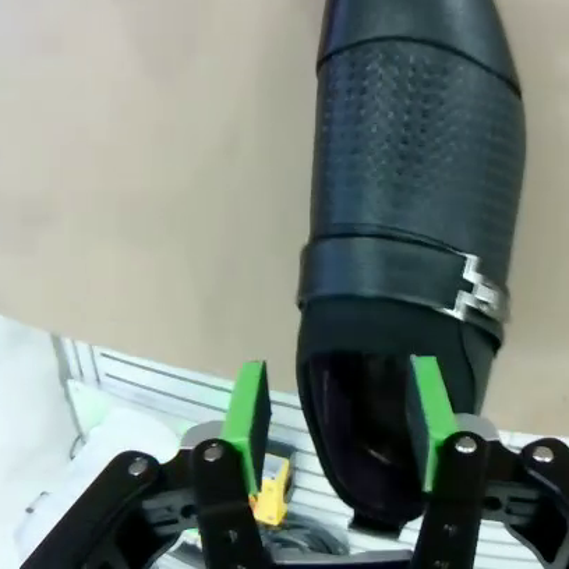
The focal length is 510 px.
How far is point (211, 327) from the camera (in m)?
0.308
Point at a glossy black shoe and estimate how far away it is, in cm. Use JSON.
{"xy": [420, 112], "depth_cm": 17.7}
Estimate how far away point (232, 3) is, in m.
0.231
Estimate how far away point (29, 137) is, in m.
0.301
